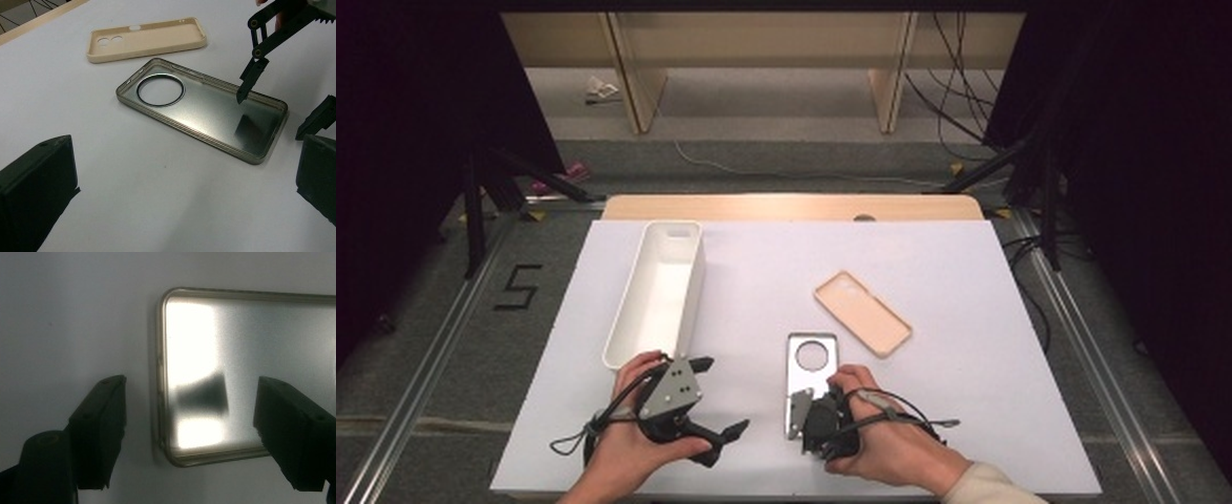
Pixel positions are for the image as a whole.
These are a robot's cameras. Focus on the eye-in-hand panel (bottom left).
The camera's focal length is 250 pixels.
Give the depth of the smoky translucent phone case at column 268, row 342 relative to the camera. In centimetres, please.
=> 13.0cm.
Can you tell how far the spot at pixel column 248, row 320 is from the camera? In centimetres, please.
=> It's about 12.6cm away.
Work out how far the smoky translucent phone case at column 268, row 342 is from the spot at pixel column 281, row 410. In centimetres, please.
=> Around 6.0cm.
